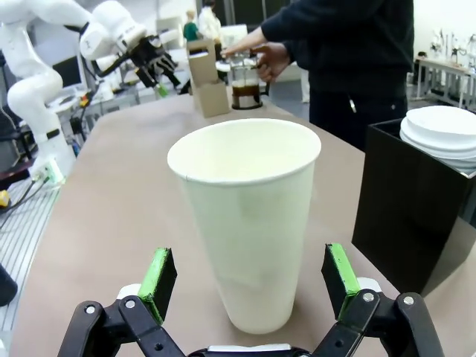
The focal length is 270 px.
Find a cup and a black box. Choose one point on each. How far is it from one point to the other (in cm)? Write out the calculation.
Cup: pixel (245, 170), depth ≈ 19.5 cm
Black box: pixel (415, 232), depth ≈ 19.5 cm
Gap across the image ≈ 15.4 cm
Depth gap = 19.5 − 19.5 = 0.0 cm
Total distance = √(gap across the image² + depth gap²) = √(15.4² + 0.0²) = 15.4 cm
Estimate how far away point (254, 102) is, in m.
0.813
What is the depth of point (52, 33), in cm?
440.6
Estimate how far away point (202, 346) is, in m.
0.206
